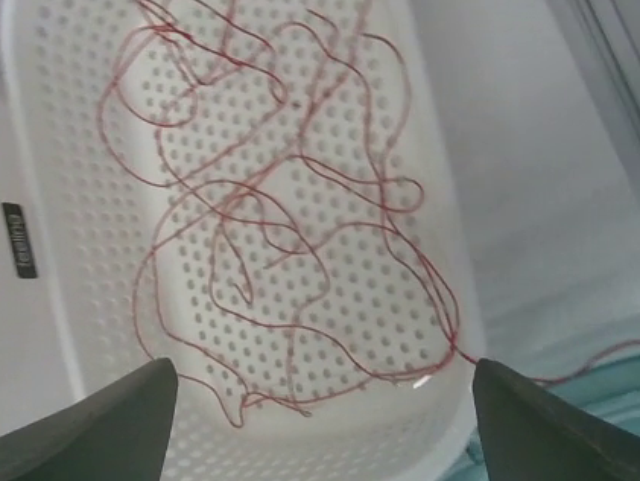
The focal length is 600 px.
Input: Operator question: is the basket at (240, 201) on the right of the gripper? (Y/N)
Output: N
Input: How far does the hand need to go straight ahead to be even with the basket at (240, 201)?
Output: The basket at (240, 201) is 8.7 inches ahead.
